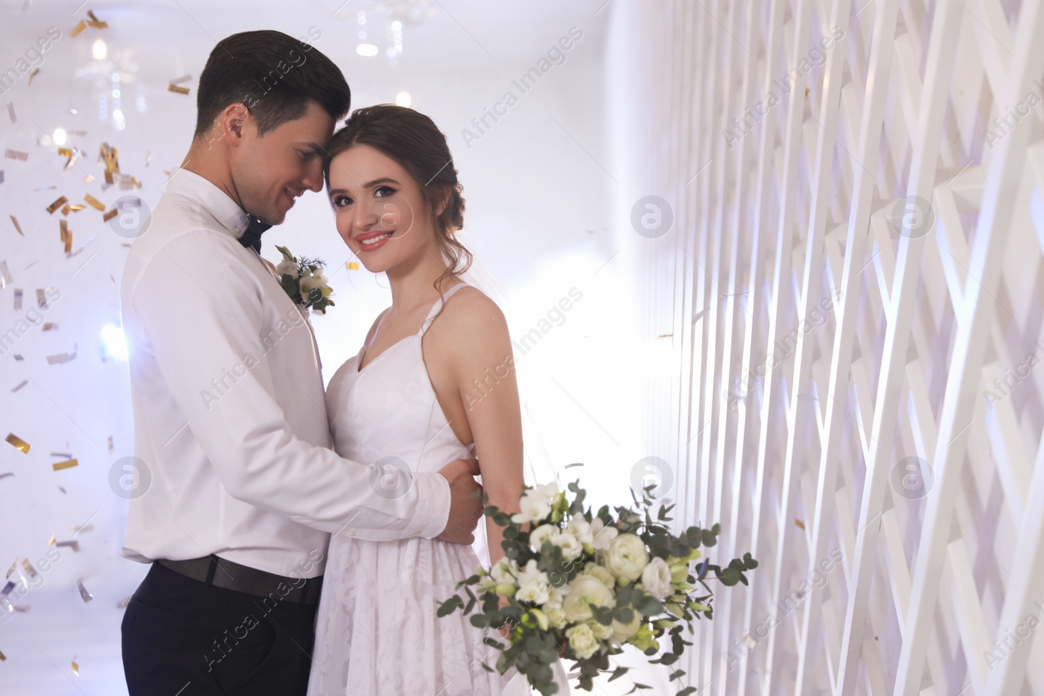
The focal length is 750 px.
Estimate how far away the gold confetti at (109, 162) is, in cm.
456.2
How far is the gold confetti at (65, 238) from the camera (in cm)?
455.5
